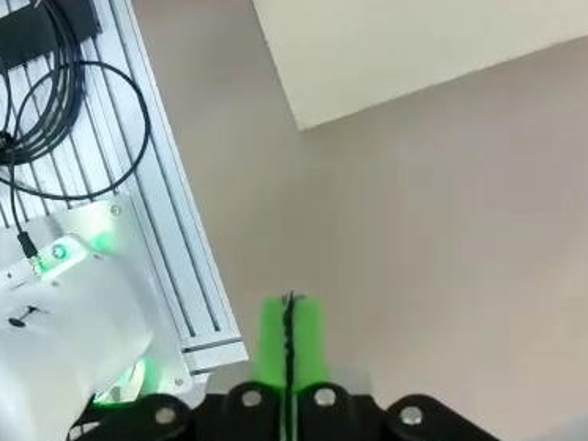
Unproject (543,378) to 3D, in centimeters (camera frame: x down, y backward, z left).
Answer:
(14.1, -44.8, -21.8)

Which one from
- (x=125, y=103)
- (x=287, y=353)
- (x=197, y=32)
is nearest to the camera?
(x=287, y=353)

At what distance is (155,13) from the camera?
39.5 cm

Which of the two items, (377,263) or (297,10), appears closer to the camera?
(297,10)

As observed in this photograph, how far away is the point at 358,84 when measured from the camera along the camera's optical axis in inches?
11.60

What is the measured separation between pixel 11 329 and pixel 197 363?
24.5 centimetres

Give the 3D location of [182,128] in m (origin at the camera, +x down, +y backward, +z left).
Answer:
(-0.069, -0.415, 0.084)

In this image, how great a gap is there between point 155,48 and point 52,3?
0.209m

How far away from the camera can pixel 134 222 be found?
1.923 ft

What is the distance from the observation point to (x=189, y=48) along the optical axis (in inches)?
15.75

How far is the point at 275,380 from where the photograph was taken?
0.374 ft

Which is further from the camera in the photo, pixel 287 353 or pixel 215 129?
pixel 215 129

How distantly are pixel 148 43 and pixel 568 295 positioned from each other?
0.392 metres

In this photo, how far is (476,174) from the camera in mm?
410

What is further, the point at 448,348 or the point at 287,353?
the point at 448,348

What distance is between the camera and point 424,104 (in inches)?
15.74

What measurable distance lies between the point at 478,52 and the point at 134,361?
0.466 m

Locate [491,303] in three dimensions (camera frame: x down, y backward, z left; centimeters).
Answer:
(6.8, -43.4, -15.9)

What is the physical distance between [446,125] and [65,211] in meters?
0.414

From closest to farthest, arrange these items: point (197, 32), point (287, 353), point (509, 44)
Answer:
point (287, 353), point (509, 44), point (197, 32)

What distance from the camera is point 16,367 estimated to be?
38.8 centimetres

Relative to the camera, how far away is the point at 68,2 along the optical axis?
0.525m

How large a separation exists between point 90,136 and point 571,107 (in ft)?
1.536
